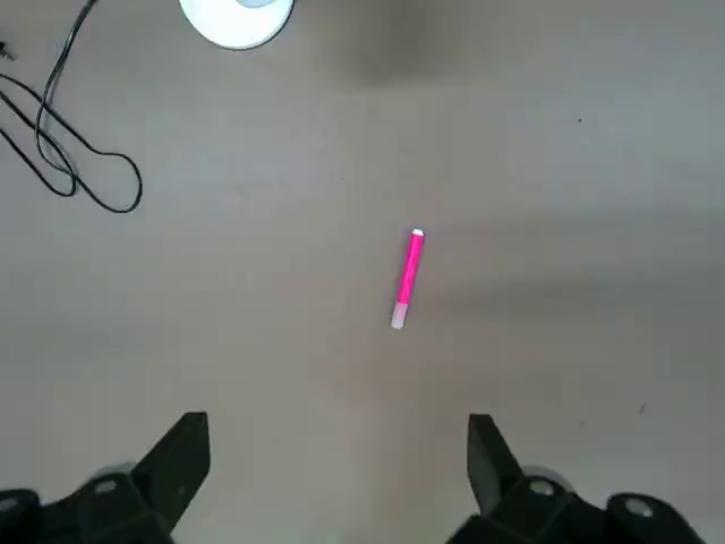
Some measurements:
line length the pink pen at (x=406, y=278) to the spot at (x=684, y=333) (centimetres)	37.8
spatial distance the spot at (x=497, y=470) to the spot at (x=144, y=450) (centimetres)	67.4
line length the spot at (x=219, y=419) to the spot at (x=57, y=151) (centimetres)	41.7
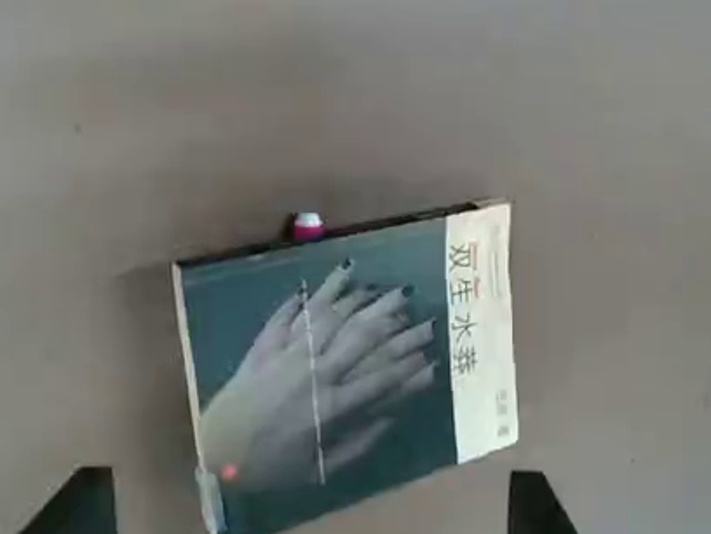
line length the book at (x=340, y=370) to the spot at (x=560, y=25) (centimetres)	25.3
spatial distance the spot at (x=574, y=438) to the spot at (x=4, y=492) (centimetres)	38.2
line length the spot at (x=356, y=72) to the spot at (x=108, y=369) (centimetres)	20.7
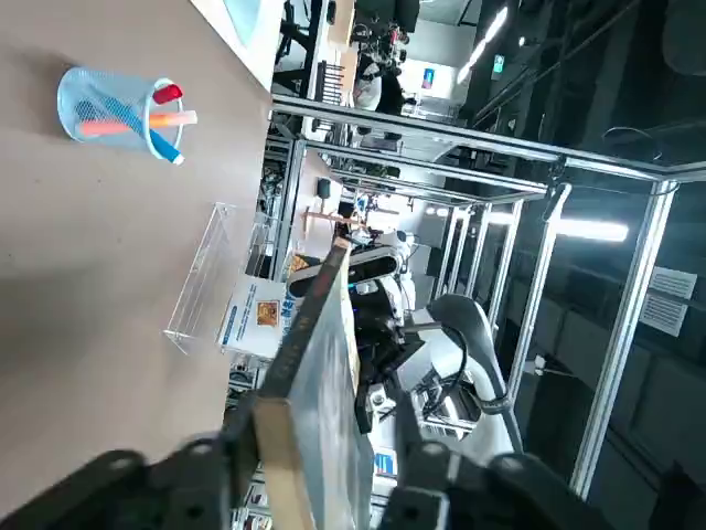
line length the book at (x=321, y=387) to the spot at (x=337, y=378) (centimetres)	3.7
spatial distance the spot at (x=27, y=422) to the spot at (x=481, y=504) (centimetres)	58.5
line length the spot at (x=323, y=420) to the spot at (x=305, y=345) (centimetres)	3.3
